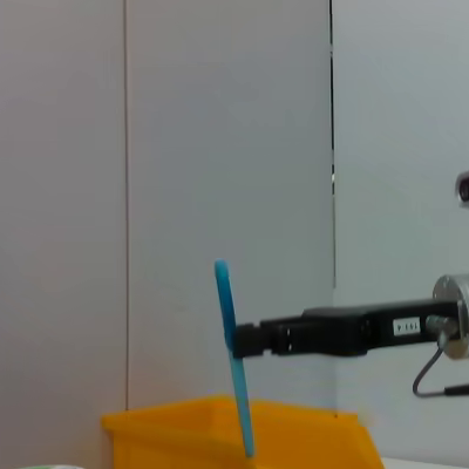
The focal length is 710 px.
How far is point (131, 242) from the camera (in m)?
0.666
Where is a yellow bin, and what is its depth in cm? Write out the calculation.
Pixel: (314, 454)
Edge pixels: (115, 468), (383, 468)
Apparent span = 383 - 115 = 268 px
True span ≈ 23.1 cm
Distance from the camera = focal length * true span / apparent span = 710 * 23.1 / 268 = 61.2 cm
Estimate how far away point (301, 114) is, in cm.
94.0
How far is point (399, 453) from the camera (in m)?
0.961
